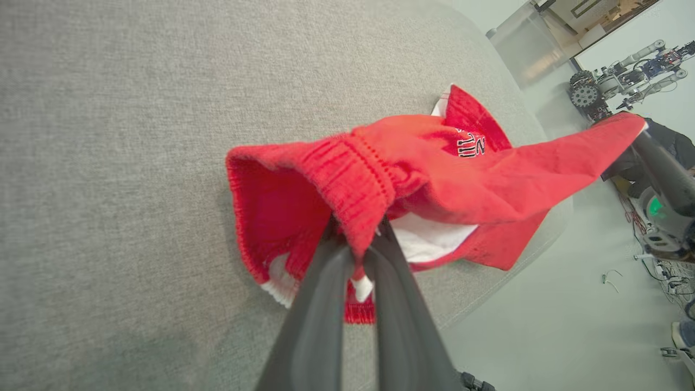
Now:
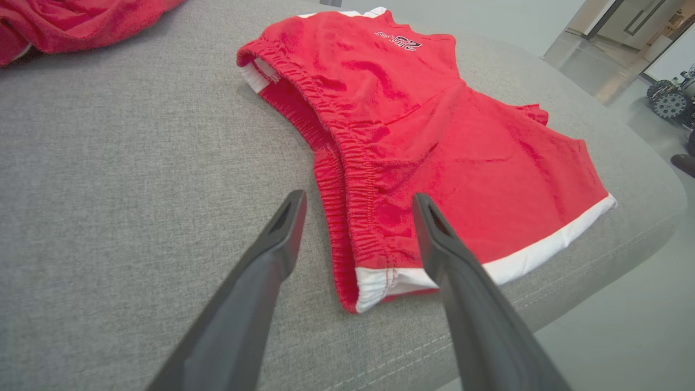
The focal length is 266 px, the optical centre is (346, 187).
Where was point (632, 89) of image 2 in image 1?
[559, 72]
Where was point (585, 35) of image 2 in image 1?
[538, 6]
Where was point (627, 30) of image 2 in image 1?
[574, 12]
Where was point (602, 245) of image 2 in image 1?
[490, 283]
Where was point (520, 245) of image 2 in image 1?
hidden
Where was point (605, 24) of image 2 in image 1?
out of view
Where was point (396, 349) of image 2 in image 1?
out of view
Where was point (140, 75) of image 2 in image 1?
out of view
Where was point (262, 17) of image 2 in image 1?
out of view
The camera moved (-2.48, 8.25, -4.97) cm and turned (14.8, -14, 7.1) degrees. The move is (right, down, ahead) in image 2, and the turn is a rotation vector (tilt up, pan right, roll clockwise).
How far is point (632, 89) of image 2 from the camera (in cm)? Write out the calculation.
Same point in image 1: (559, 72)
Lens distortion: too large to triangulate
Depth ≈ 247.5 cm
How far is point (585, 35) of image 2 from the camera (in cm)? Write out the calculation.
Same point in image 1: (538, 6)
Lens distortion: too large to triangulate
Depth ≈ 319.2 cm
